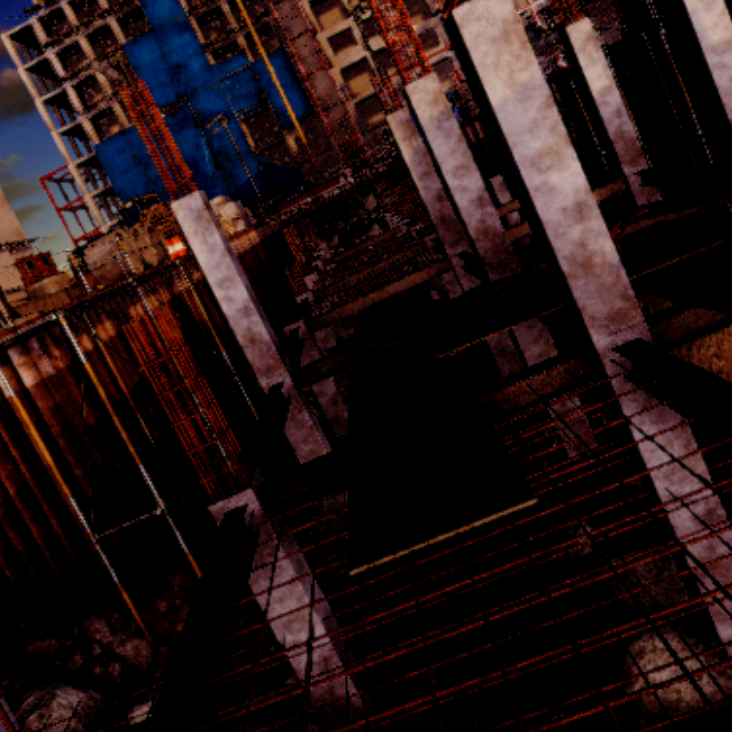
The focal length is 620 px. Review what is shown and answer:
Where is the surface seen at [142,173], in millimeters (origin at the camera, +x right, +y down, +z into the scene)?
(-25086, -21672, 65412)

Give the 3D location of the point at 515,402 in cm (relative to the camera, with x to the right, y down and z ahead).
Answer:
(178, 39, 792)

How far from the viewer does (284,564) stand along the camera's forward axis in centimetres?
809

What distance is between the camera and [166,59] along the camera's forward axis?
6205 centimetres

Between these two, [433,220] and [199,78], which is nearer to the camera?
[433,220]

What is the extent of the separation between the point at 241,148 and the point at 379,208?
19.8m

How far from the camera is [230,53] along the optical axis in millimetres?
63696

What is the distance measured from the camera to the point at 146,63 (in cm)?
6210

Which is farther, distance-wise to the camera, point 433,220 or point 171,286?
point 171,286

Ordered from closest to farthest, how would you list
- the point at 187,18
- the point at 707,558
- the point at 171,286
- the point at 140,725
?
the point at 707,558 < the point at 140,725 < the point at 171,286 < the point at 187,18

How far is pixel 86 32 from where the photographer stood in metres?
62.6

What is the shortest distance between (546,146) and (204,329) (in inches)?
731

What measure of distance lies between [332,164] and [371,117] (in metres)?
7.01

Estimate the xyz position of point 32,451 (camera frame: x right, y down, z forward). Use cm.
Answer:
(-701, 175, 1266)

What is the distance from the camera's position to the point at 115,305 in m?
16.5

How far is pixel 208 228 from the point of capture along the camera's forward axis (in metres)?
11.7

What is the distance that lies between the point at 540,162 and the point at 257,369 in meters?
7.42

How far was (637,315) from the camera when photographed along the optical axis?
7362mm

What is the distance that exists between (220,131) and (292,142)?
8100mm

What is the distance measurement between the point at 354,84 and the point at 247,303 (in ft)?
214

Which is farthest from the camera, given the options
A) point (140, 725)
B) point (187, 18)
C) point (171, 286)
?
point (187, 18)

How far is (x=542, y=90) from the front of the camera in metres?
6.61

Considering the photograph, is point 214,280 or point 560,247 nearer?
point 560,247
